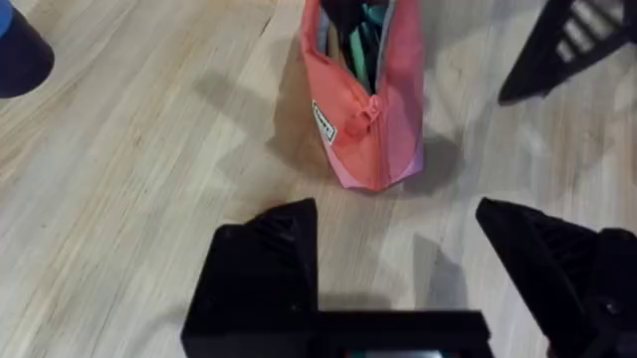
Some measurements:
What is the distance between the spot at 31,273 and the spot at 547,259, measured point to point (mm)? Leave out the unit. 353
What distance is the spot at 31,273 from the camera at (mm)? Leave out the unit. 284
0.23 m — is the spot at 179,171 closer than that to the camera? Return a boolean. False
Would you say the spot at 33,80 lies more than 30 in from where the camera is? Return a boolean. False
